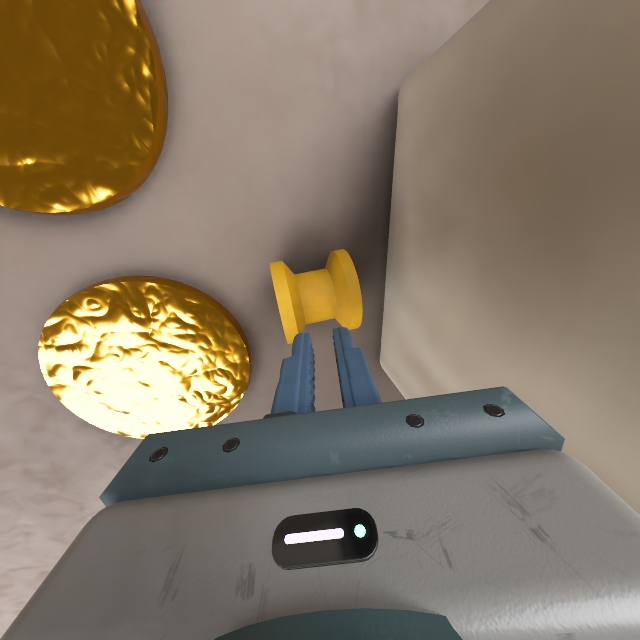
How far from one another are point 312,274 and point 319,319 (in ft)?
0.123

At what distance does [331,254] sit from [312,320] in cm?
5.8

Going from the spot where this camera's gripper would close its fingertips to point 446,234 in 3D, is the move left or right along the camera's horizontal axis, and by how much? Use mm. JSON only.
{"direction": "right", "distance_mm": 79}

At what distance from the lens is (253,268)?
0.230 meters

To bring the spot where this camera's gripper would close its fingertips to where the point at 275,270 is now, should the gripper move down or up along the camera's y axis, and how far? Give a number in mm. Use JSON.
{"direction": "up", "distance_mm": 53}

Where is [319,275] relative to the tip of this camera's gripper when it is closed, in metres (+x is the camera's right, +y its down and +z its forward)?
(-0.002, -0.051, 0.036)

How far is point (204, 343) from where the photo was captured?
0.770ft

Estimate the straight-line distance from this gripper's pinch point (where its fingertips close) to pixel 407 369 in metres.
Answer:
0.108

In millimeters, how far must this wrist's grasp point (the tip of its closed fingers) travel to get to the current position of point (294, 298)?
43

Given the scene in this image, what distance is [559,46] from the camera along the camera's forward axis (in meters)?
0.089

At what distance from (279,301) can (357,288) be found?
0.191ft

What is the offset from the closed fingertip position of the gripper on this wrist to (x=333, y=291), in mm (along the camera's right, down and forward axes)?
(9, -38, 32)

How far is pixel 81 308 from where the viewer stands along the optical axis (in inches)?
7.97

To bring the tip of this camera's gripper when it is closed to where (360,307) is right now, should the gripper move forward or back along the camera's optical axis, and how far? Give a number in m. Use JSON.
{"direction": "forward", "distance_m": 0.026}

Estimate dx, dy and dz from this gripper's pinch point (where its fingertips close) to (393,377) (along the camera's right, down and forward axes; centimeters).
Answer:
(7.6, 4.6, 9.9)

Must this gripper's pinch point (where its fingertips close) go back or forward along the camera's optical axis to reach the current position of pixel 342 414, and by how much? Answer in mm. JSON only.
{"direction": "back", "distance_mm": 91}

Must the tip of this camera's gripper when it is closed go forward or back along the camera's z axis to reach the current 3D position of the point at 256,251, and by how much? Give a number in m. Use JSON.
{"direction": "forward", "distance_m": 0.062}

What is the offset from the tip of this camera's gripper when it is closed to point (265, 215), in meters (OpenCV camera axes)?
(-0.049, -0.106, 0.051)

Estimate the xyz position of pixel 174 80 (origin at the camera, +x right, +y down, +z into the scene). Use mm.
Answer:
(-100, -165, 170)

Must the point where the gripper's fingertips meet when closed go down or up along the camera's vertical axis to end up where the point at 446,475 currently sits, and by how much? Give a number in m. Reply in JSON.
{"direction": "down", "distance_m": 0.017}
